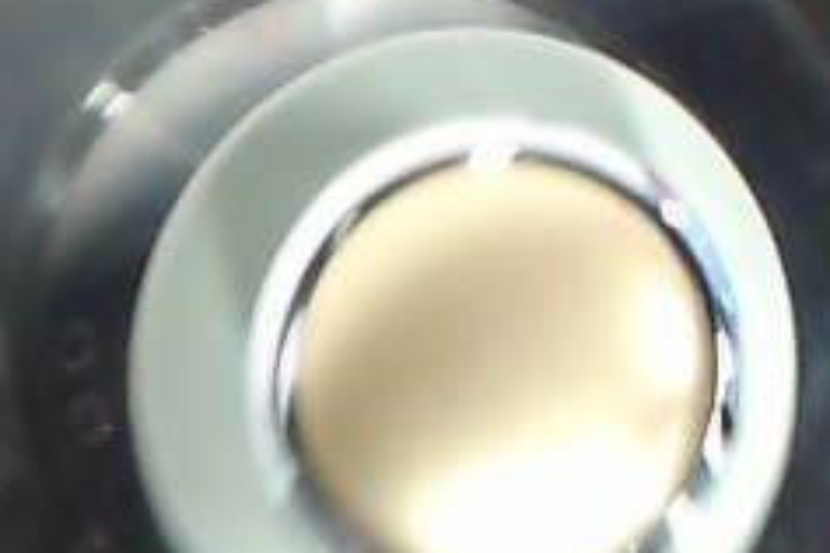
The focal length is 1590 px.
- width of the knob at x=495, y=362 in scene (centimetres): 3.9
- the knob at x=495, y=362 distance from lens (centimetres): 14.5
